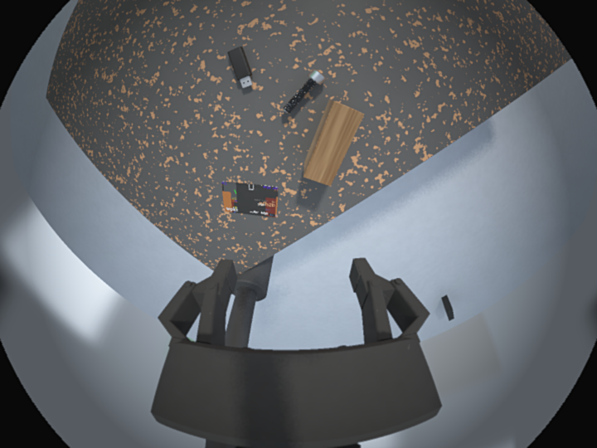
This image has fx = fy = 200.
Which object has the greater depth, the block at pixel (x=331, y=142) or the card at pixel (x=250, y=198)?
The card
How far is the USB stick at pixel (x=240, y=66) from where the picture was taken? Use centimeters.
16.9 cm
At what distance from the camera does the bolt at pixel (x=298, y=97) appear? Use centimeters.
19.0 cm
Can you estimate how far the USB stick at pixel (x=240, y=66) is from the bolt at pixel (x=298, y=97)? Use centimeters.
7.8 cm
